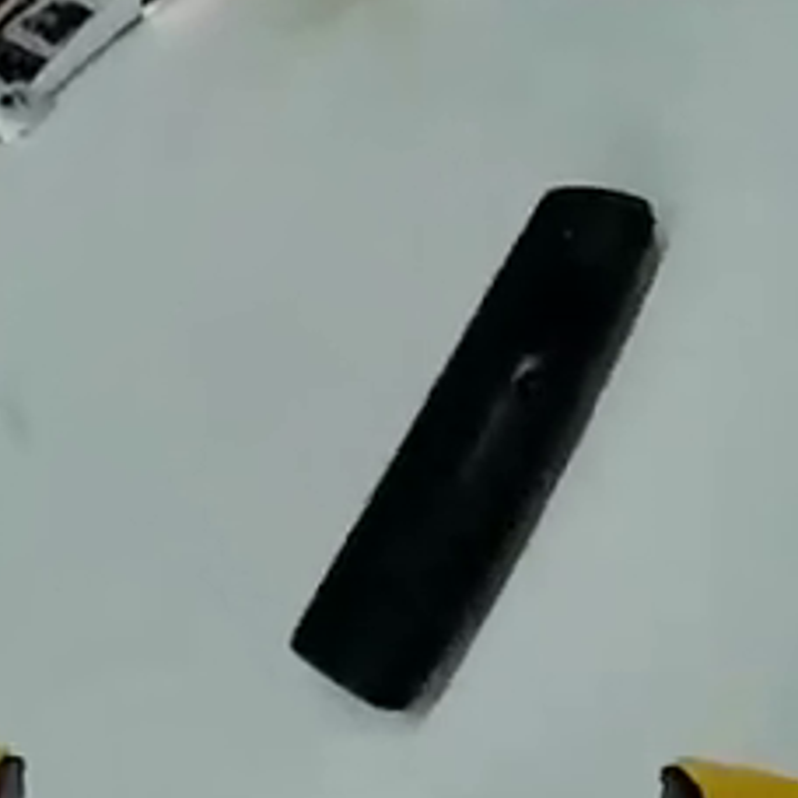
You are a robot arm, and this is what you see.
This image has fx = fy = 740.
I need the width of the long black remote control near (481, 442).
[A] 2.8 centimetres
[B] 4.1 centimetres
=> [B] 4.1 centimetres
